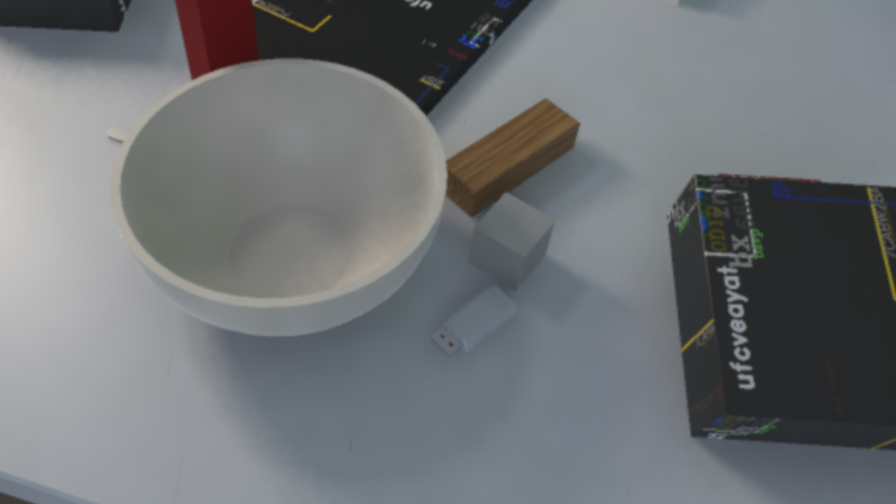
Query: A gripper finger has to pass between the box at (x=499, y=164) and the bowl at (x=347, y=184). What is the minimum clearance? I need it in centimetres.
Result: about 2.6 cm
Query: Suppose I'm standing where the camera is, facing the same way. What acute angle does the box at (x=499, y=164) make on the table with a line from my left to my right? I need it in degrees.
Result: about 43 deg
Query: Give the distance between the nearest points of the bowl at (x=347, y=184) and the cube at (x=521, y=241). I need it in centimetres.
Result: about 2.4 cm
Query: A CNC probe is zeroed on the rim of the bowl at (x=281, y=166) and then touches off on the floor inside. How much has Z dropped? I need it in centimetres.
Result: about 6.8 cm
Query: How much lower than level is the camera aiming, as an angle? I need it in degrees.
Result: about 53 deg
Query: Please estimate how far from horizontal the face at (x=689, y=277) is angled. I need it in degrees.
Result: about 90 deg
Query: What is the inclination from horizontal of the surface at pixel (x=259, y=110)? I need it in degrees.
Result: about 70 deg
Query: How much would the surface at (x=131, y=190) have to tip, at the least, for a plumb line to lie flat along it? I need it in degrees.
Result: about 7 deg
